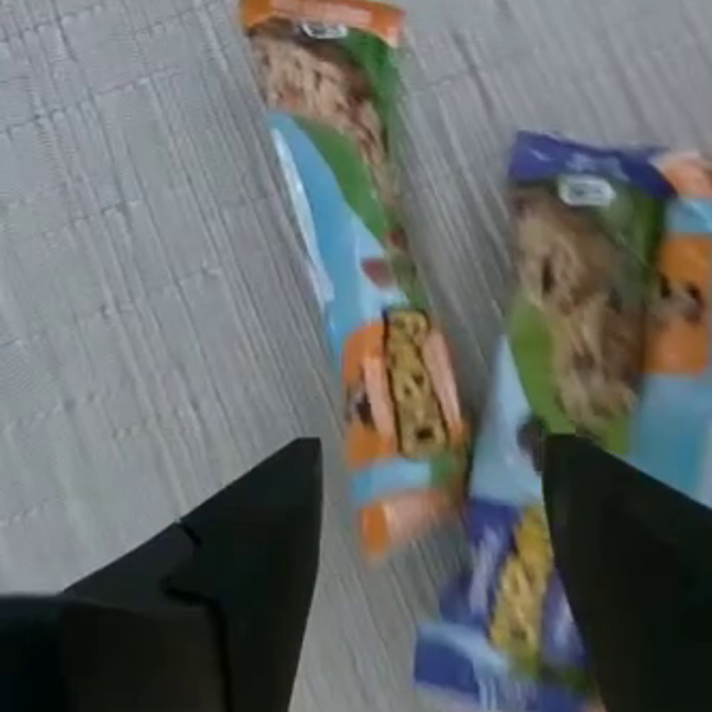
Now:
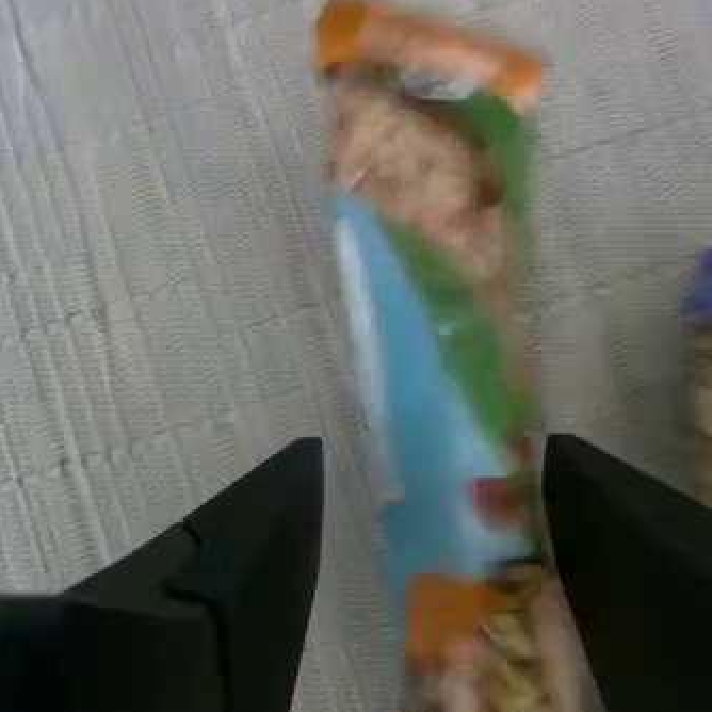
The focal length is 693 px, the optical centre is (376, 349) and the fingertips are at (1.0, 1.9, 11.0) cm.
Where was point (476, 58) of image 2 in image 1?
[354, 11]
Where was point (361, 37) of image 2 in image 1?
[271, 4]
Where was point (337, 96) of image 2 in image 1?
[260, 43]
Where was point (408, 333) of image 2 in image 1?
[322, 187]
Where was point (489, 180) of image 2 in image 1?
[366, 84]
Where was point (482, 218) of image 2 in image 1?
[360, 109]
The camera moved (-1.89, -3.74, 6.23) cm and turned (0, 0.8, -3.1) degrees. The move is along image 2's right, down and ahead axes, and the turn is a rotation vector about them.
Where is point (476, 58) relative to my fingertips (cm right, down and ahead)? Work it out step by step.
Match in image 1: (354, 11)
Lens distortion: small
Without the rotation = (354, 11) rotated by (0, -0.8, 3.1) degrees = (363, 10)
Shift in x = 363 - 476 = -113 px
Pixels from centre = 363 - 376 = -13 px
Depth = (focal length · move right - pixels from centre · move ahead) / shift = (693 · (-1.89) - (-13) · 6.23) / (-113) = (-1309.77 - (-80.99)) / (-113) = -1228.78 / (-113) = 10.9 cm
Right of the camera = (x - centre x) · depth / focal length = (476 - 376) · 10.9 / 693 = 1.6 cm
Down from the camera = (y - centre y) · depth / focal length = (58 - 349) · 10.9 / 693 = -4.6 cm
From the fingertips = (right, down, depth) - fingertips = (1.6, -4.6, 10.9) - (1.0, 1.9, 11.0) = (0.6, -6.5, -0.1) cm
Between the fingers? no
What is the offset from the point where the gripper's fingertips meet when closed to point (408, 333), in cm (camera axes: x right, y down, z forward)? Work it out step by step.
Match in image 1: (322, 187)
Lens distortion: small
Without the rotation = (322, 187) rotated by (0, -0.8, 3.1) degrees = (321, 184)
Shift in y = 184 - 333 = -149 px
Pixels from centre = 184 - 349 = -165 px
Depth = (focal length · move down - pixels from centre · move ahead) / shift = (693 · (-3.74) - (-165) · 6.23) / (-149) = (-2591.82 - (-1027.95)) / (-149) = -1563.87 / (-149) = 10.5 cm
Right of the camera = (x - centre x) · depth / focal length = (408 - 376) · 10.5 / 693 = 0.5 cm
Down from the camera = (y - centre y) · depth / focal length = (333 - 349) · 10.5 / 693 = -0.2 cm
From the fingertips = (right, down, depth) - fingertips = (0.5, -0.2, 10.5) - (1.0, 1.9, 11.0) = (-0.5, -2.1, -0.5) cm
Between the fingers? no
